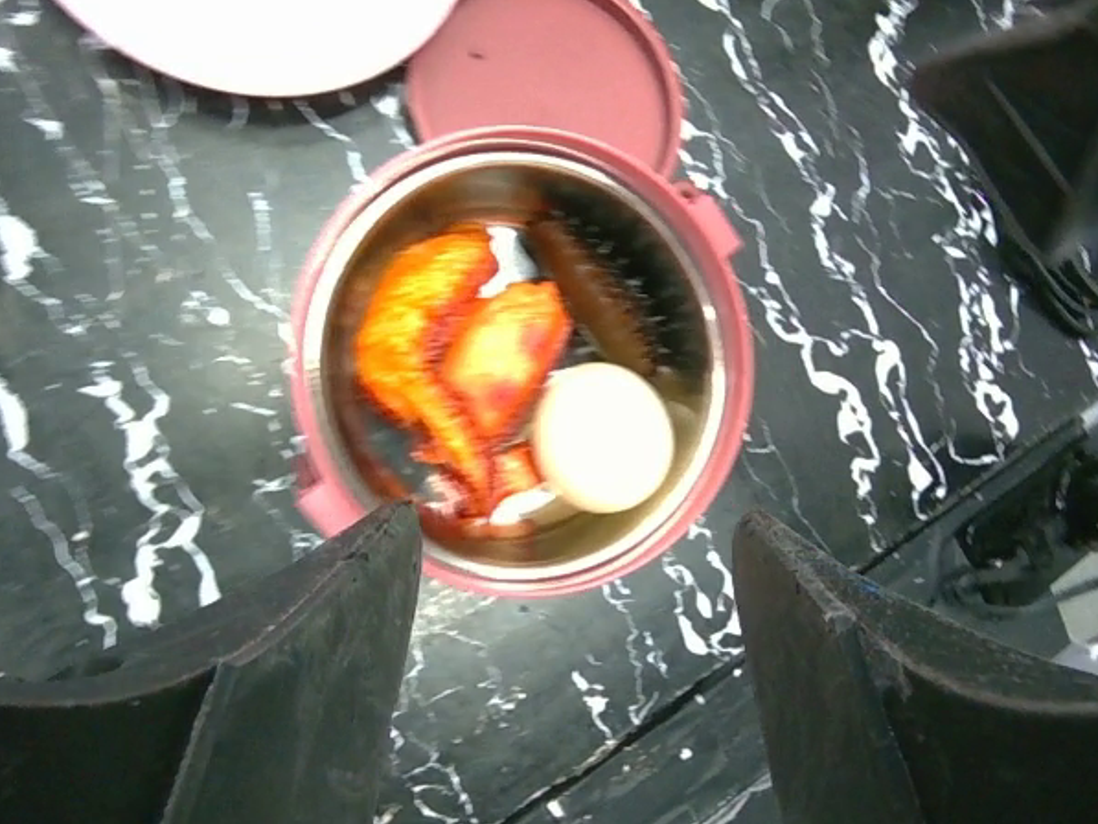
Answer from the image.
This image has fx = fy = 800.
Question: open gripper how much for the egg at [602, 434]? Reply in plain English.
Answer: The estimated width of the egg at [602, 434] is 4.9 centimetres.

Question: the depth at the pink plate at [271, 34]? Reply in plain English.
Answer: The camera depth at the pink plate at [271, 34] is 35.2 centimetres.

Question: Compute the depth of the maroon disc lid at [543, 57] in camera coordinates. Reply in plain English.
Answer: The maroon disc lid at [543, 57] appears at a camera distance of 41.4 centimetres.

